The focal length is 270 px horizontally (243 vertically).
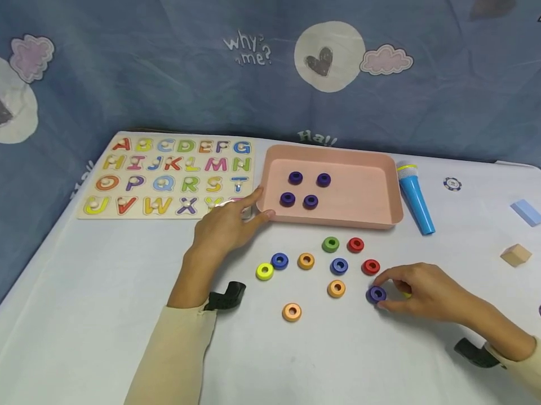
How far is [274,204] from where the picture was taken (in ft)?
1.728

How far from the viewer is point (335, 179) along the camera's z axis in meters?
0.559

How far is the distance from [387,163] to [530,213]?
0.306 metres

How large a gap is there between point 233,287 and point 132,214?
0.248 meters

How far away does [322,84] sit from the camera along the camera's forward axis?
51.4 cm

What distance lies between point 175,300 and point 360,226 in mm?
334

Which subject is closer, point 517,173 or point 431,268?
point 431,268

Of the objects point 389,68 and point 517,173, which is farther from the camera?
point 517,173

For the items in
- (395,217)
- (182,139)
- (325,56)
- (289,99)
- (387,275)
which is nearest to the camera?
(387,275)

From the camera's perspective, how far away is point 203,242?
0.388m

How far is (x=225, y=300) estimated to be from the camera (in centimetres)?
38.7

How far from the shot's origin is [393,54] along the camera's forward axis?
0.453m

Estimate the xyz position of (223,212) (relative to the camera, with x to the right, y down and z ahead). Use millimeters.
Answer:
(-69, 17, 427)

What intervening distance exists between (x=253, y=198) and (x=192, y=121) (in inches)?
12.25

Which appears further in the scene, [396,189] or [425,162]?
[425,162]

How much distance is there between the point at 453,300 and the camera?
0.323 m

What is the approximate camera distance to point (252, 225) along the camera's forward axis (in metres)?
0.445

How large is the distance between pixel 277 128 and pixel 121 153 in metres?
0.329

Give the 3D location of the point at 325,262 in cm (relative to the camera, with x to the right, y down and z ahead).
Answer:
(9.6, 11.7, 46.6)

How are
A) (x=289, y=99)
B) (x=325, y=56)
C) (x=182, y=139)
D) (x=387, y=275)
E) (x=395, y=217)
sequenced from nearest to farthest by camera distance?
(x=387, y=275) < (x=325, y=56) < (x=395, y=217) < (x=289, y=99) < (x=182, y=139)

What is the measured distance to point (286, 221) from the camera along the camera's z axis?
516mm

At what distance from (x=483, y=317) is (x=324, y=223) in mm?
286

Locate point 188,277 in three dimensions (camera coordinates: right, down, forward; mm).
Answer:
(-103, 107, 366)
